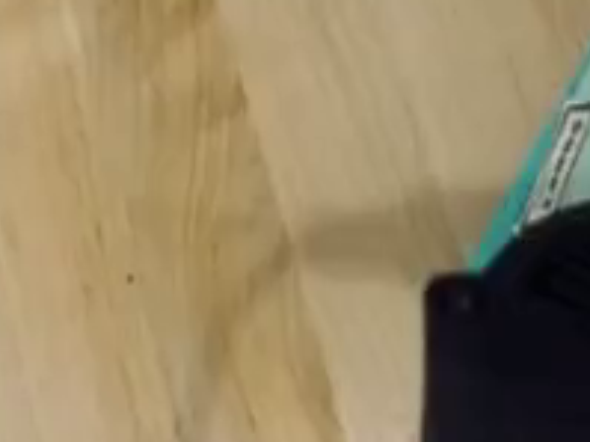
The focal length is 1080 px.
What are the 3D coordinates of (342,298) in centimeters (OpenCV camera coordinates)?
(1.4, 2.2, 30.6)

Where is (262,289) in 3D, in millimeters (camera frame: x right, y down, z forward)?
(-9, 20, 315)

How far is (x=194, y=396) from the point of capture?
31.6cm

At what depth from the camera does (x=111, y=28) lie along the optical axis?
1.143 ft

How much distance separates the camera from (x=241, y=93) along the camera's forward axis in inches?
12.94

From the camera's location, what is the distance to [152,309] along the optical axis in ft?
1.067

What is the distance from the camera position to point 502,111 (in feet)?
0.984

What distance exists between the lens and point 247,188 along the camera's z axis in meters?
0.322

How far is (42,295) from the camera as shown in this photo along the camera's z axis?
0.339 metres

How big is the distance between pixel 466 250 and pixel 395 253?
0.067 ft

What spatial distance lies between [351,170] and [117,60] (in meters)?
0.087

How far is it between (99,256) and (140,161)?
0.102ft

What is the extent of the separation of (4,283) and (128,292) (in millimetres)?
42

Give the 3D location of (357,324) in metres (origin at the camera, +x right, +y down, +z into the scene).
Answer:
(0.018, 0.029, 0.303)

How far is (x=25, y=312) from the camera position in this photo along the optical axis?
0.339 meters

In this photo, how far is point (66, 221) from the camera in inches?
13.41
